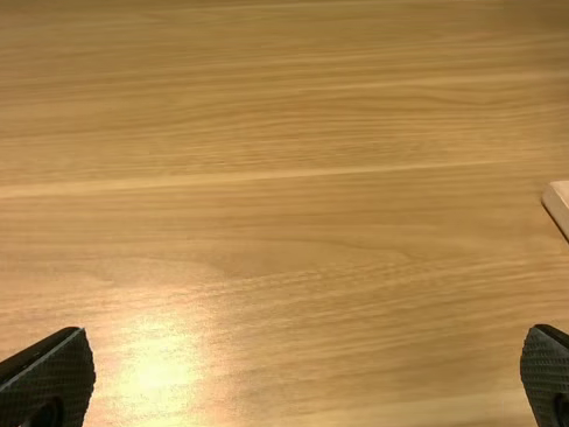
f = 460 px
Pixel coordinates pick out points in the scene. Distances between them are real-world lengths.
dist pixel (522,82) to pixel (2,191): 419 millimetres
relative depth pixel (346,100) wrt pixel (2,191): 69 millimetres
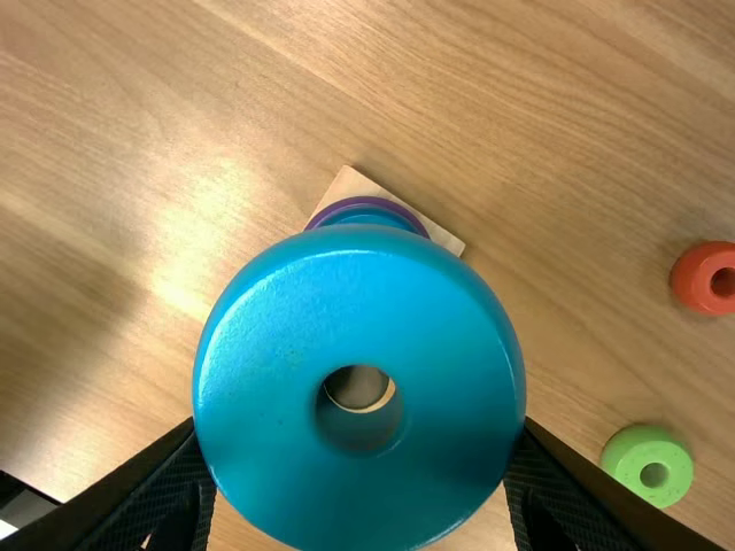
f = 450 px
dist pixel (131,204) to pixel (291,54): 133 millimetres
relative depth pixel (314,189) wrt pixel (488,382): 194 millimetres
